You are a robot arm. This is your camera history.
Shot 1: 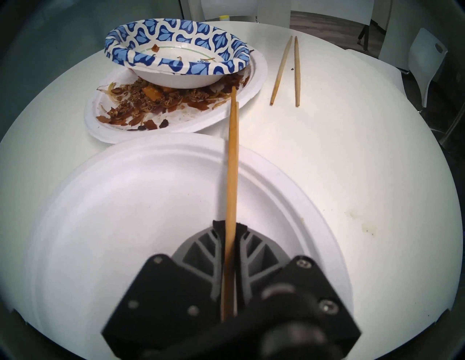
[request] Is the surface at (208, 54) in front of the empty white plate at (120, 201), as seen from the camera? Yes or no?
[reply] No
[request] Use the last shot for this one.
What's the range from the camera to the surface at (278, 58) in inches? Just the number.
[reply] 10
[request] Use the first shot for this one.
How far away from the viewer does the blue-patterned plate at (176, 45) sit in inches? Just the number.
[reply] 10
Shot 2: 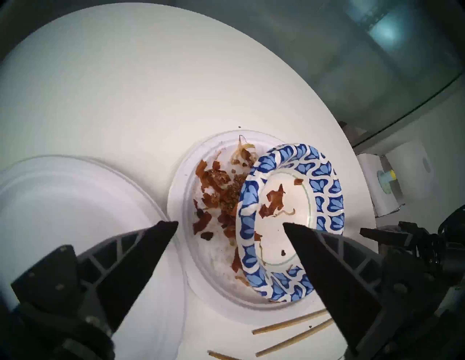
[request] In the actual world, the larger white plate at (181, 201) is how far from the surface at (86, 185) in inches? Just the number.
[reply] 4
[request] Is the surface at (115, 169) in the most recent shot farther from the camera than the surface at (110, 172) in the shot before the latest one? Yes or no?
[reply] Yes
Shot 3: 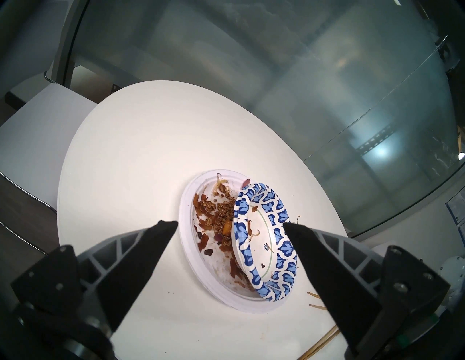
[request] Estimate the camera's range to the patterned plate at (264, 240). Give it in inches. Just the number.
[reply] 13
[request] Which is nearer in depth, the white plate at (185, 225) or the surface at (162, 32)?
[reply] white plate at (185, 225)
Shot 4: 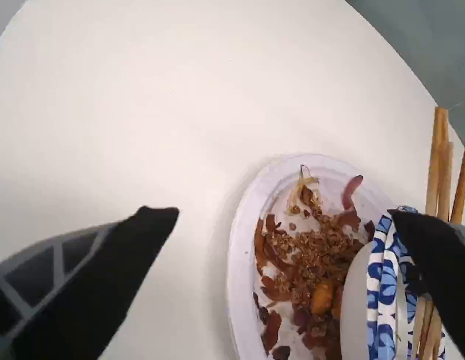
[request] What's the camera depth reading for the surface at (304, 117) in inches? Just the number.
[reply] 15
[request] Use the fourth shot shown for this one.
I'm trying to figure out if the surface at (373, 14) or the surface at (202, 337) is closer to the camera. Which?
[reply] surface at (202, 337)
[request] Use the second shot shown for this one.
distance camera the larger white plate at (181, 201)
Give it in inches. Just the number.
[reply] 8
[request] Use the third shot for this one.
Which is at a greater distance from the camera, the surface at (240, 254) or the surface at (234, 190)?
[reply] surface at (234, 190)
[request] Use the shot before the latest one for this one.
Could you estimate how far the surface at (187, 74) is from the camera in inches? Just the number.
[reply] 31
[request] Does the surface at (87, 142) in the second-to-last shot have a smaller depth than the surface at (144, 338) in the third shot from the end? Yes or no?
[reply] No
